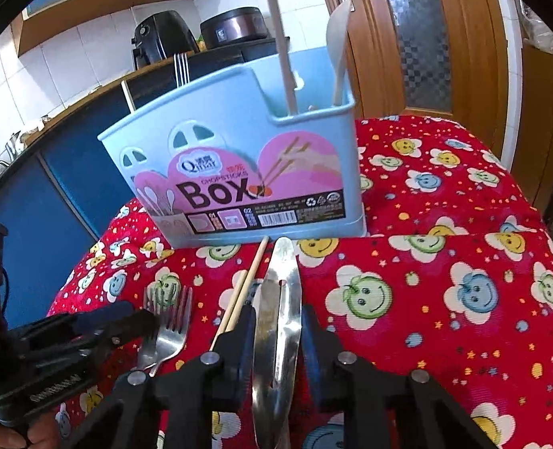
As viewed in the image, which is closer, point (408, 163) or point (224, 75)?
point (224, 75)

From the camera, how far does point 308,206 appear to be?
16.5cm

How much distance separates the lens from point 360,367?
6.8 cm

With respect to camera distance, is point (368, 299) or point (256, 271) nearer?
point (368, 299)

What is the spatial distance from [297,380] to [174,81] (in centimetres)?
82.5

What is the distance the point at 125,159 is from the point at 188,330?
0.461 feet

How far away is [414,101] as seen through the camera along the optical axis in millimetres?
999

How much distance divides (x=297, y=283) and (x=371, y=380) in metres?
0.07

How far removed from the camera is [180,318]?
15.7cm

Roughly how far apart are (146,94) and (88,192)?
32.0 cm

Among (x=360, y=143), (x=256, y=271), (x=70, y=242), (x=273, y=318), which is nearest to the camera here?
(x=273, y=318)

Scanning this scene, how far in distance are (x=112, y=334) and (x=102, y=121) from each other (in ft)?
1.98

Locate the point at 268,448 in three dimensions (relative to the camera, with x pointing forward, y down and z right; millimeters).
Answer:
(77, 101, -4)

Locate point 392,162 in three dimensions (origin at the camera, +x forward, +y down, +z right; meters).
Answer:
(0.252, -0.073, 0.131)

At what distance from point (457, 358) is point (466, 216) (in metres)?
0.13

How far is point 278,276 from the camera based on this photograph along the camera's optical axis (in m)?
0.14

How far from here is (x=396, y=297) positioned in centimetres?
12.5

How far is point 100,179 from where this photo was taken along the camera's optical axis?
1.675 feet

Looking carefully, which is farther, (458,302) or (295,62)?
(295,62)

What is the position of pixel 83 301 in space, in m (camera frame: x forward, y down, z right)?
(0.204, 0.080, -0.220)

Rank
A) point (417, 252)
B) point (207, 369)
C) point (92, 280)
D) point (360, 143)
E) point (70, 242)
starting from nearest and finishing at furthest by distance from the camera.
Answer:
point (207, 369)
point (417, 252)
point (92, 280)
point (360, 143)
point (70, 242)

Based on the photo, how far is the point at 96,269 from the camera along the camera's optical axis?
245 millimetres

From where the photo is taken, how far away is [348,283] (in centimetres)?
14.1
